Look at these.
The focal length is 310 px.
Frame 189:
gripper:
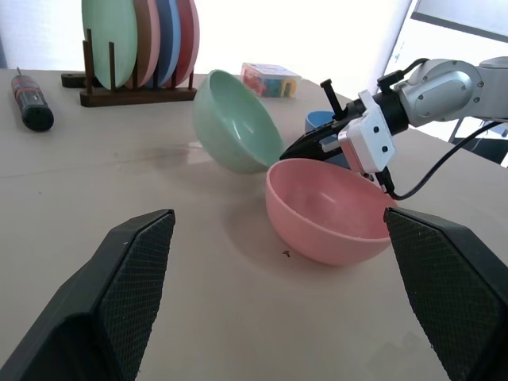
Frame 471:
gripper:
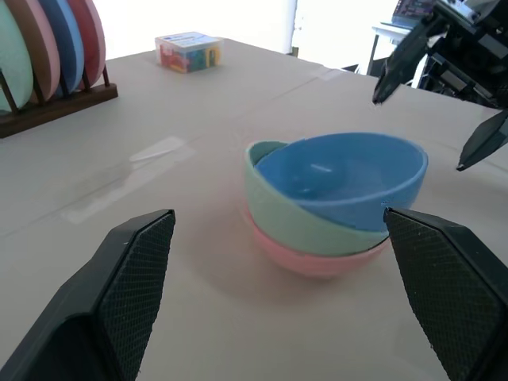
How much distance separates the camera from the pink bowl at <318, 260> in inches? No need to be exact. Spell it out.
nine inches

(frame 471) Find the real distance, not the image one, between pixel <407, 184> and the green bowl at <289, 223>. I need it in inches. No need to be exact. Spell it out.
three inches

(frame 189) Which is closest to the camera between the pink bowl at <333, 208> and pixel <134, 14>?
the pink bowl at <333, 208>

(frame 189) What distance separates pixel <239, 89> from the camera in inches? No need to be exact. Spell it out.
sixteen inches

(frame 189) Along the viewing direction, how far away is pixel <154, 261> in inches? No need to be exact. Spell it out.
three inches

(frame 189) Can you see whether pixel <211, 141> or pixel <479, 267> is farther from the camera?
pixel <211, 141>

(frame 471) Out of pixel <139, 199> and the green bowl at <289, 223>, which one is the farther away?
pixel <139, 199>

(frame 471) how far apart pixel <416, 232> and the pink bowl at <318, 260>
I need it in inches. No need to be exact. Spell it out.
six inches

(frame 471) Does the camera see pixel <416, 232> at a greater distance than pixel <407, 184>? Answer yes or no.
no

